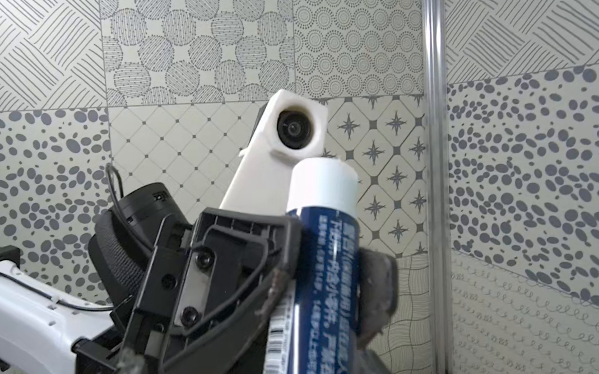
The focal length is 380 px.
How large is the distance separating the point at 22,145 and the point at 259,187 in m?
0.559

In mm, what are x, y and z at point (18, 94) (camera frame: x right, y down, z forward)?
(-450, -138, 538)

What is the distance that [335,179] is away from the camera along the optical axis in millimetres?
123

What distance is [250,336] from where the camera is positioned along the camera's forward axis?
11.8 cm

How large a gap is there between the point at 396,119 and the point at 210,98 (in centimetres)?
40.6

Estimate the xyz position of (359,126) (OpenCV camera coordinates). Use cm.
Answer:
(11.9, -12.0, 80.2)

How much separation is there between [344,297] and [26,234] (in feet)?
2.155

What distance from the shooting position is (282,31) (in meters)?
0.701

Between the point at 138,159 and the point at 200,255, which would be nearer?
the point at 200,255

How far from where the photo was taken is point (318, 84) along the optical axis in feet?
2.456

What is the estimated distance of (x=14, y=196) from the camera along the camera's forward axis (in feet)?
1.823

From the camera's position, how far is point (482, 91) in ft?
2.527

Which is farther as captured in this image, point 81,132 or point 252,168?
point 81,132

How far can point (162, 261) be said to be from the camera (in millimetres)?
161

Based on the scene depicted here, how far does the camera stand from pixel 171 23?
61.5cm

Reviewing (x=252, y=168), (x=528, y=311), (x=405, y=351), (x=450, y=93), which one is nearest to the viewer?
(x=252, y=168)

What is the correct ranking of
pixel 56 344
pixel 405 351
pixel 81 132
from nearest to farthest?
pixel 56 344, pixel 81 132, pixel 405 351

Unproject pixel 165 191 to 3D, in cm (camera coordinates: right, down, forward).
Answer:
(-10.3, 0.3, 27.5)

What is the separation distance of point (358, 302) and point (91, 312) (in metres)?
0.270

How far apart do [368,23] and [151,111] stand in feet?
1.534

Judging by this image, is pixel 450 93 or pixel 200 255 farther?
pixel 450 93

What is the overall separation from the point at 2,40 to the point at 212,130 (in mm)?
360

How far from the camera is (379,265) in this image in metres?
0.115
